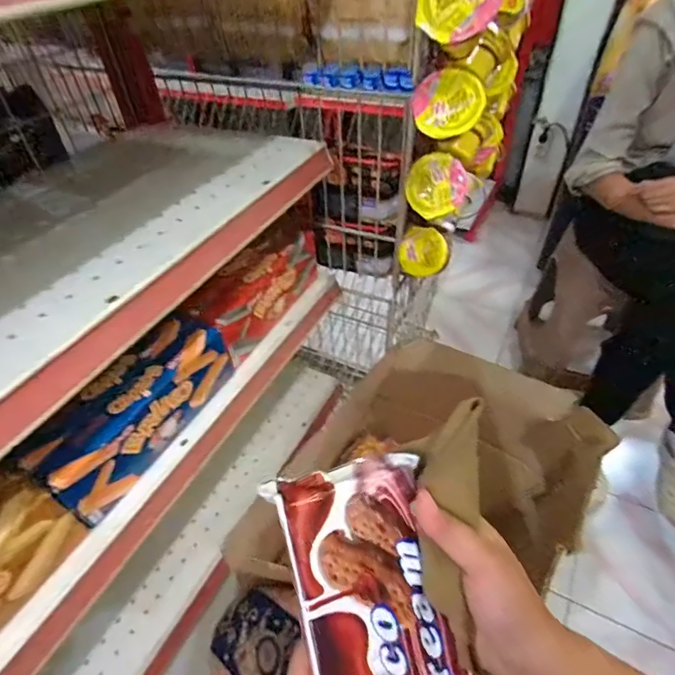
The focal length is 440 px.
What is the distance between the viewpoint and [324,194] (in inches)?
25.00

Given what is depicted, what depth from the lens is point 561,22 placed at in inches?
62.19

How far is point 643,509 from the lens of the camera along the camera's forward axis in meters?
1.066

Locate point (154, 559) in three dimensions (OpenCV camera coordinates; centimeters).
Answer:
(-25.6, 31.0, 60.7)

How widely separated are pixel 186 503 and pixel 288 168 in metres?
0.492

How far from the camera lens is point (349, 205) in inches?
24.81

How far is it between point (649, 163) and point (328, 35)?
2.841 feet

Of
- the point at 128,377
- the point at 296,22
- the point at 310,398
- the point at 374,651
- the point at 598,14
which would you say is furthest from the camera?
the point at 598,14

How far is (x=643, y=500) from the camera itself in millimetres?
1212

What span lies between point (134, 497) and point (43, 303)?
0.210 metres

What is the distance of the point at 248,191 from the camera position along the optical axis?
0.447m

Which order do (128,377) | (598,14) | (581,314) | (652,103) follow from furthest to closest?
(598,14) → (581,314) → (652,103) → (128,377)

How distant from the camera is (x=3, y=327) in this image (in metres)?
0.317

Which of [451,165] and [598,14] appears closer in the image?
[451,165]

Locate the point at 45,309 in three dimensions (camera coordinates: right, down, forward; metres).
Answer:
(-0.225, -0.021, 0.333)

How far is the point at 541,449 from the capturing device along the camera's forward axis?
755mm

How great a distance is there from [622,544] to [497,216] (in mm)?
1250

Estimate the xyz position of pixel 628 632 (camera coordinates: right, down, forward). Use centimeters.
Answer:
(59.9, 60.9, 91.2)

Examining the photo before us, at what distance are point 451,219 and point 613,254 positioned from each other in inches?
23.71

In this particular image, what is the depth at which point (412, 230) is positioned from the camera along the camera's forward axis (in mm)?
602

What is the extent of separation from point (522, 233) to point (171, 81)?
60.28 inches

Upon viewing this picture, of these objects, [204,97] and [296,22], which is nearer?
[296,22]

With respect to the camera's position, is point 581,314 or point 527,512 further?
point 581,314
